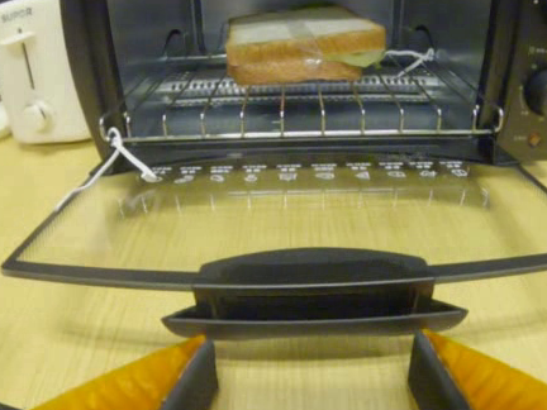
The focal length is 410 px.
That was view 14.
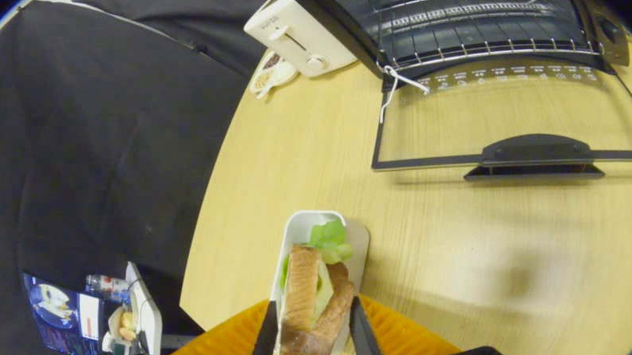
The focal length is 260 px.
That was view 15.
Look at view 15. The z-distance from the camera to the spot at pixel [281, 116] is 45 cm.
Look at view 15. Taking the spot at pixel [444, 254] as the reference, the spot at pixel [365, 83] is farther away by 16 cm.
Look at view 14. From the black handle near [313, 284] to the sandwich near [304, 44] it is 17 cm.
